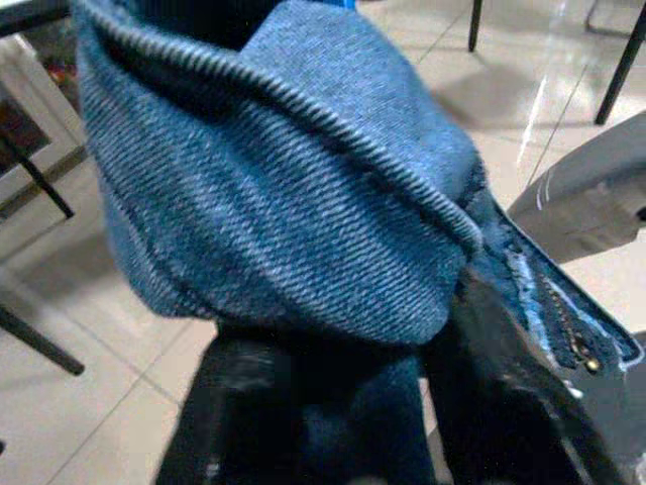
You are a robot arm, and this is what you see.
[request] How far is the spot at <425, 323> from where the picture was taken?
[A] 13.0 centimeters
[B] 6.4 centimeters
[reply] [B]
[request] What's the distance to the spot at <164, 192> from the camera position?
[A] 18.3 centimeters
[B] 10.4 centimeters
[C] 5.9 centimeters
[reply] [C]
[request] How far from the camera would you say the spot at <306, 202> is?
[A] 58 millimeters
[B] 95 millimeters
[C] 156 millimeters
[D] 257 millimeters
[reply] [A]
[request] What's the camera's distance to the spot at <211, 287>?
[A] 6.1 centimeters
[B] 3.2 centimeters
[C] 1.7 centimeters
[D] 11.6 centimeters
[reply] [A]
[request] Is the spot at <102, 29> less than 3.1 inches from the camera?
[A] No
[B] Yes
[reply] [B]
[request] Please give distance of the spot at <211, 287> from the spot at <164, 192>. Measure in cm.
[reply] 1.5 centimeters
